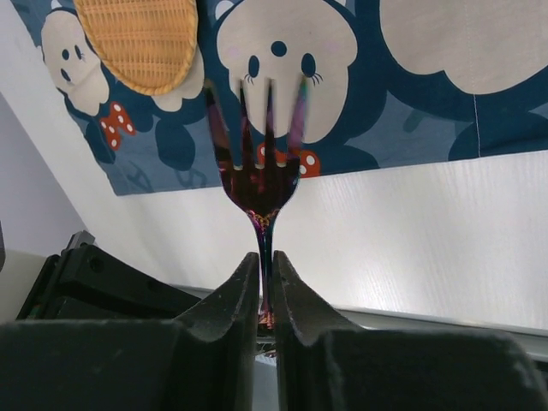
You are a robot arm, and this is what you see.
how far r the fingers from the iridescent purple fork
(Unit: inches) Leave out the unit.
1.6
